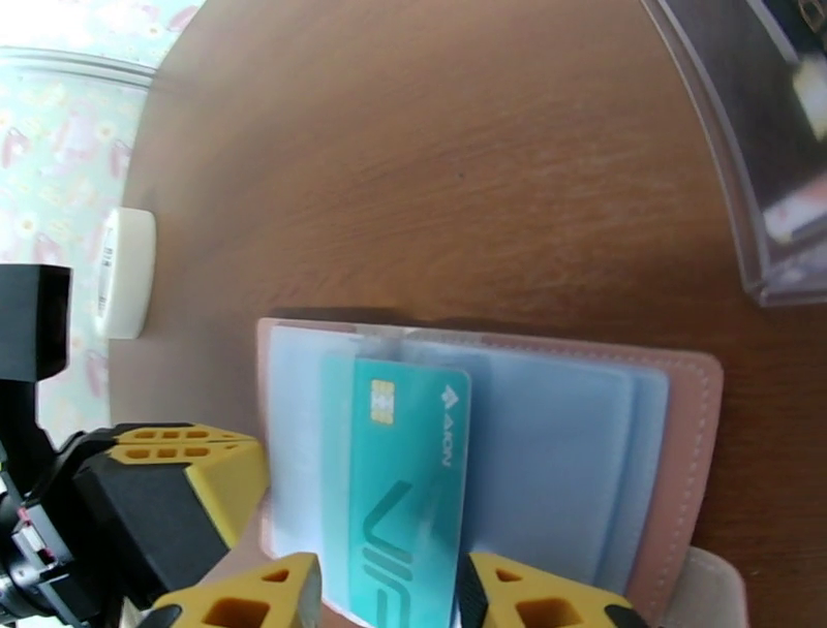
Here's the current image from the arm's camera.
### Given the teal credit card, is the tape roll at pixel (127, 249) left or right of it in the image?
Left

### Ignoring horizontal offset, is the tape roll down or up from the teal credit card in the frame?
Up

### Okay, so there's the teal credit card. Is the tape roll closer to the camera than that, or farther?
Farther

